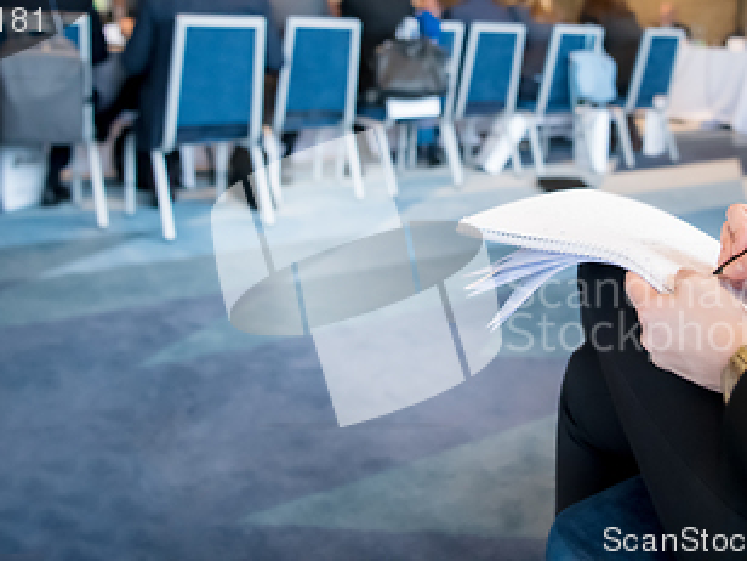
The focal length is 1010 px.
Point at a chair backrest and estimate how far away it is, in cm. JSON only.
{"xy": [214, 78], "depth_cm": 388.6}
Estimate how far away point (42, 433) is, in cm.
219.0
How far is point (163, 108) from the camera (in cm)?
381.5
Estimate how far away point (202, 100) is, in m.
3.91
